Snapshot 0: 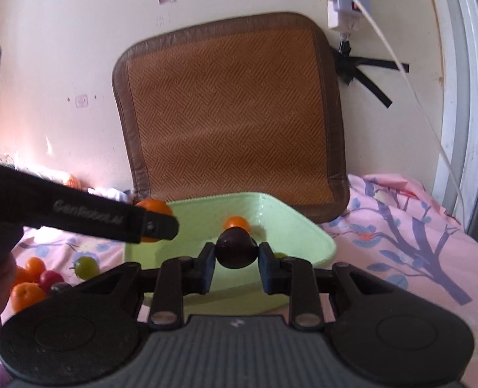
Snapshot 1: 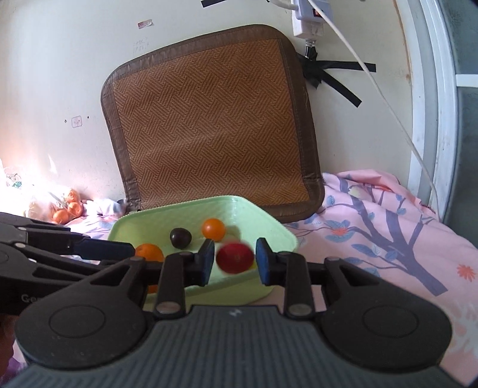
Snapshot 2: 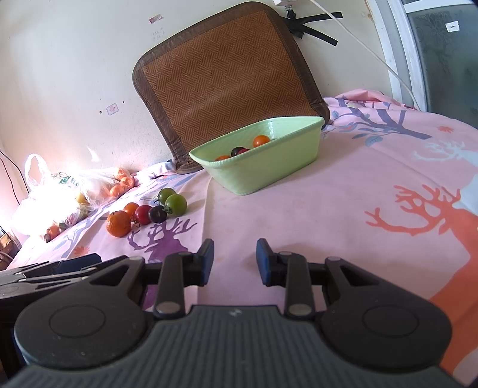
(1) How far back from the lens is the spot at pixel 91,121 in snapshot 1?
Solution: 39.1 centimeters
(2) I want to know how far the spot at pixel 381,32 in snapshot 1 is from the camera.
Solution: 29.6 centimeters
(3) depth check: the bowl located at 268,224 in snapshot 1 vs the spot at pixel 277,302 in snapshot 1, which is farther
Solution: The bowl located at 268,224 in snapshot 1
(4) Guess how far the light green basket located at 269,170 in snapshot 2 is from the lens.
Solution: 25.4 centimeters
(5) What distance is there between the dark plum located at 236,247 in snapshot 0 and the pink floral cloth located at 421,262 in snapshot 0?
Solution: 23.6 centimeters
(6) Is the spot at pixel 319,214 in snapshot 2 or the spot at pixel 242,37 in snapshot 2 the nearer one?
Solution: The spot at pixel 319,214 in snapshot 2
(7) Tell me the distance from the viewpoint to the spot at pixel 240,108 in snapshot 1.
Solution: 35.7 centimeters
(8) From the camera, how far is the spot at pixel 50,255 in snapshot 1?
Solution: 8.6 centimeters
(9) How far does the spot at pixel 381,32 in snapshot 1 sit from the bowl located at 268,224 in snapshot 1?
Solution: 46.4 centimeters
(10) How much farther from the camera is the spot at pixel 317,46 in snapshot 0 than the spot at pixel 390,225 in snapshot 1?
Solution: 7.0 centimeters
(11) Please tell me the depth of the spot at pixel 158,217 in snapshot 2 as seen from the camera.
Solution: 27.3 centimeters
